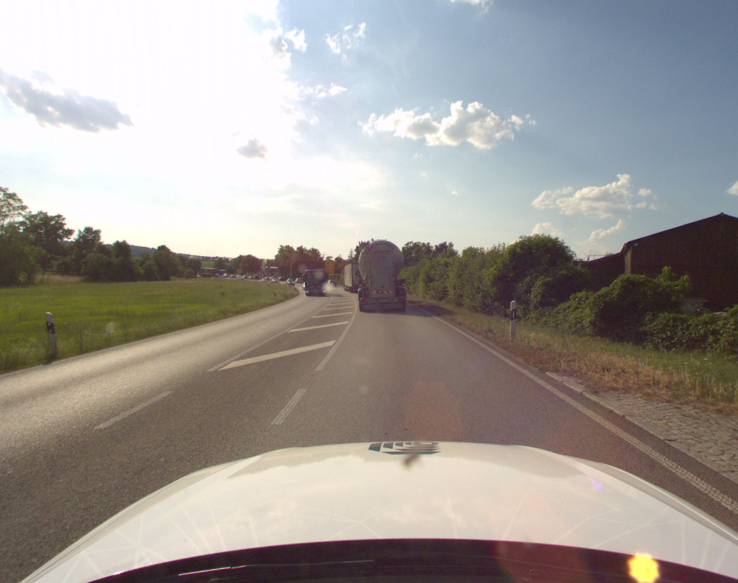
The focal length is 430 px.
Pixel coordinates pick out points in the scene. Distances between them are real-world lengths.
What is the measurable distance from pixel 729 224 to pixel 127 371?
39.9 m

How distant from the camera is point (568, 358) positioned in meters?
7.52

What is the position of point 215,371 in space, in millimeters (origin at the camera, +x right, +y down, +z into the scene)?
(-2668, 1383, 7798)

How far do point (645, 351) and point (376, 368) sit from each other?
5507mm

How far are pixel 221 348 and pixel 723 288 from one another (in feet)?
122

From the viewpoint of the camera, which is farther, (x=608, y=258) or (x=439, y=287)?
(x=608, y=258)

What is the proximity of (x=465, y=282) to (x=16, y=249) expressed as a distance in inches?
2695

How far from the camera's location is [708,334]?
8.55 metres

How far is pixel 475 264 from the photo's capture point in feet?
70.3

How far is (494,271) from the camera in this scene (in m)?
17.4

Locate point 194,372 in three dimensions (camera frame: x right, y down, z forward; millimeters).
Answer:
(-3009, 1393, 7745)

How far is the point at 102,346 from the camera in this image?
38.3ft

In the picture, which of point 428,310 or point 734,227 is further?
point 734,227

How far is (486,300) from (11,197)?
71952 millimetres

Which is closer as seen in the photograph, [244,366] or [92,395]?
[92,395]

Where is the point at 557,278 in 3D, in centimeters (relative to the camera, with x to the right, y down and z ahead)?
(710, -48, 1544)

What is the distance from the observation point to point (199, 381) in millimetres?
6964

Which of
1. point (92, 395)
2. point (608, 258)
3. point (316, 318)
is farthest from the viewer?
point (608, 258)

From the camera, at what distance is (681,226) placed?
32.2 m

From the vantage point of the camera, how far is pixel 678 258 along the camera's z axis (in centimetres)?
3249

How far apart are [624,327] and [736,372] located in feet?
13.0

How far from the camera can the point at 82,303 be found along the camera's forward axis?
34827mm

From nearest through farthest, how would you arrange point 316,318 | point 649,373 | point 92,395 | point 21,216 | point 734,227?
point 649,373 → point 92,395 → point 316,318 → point 734,227 → point 21,216
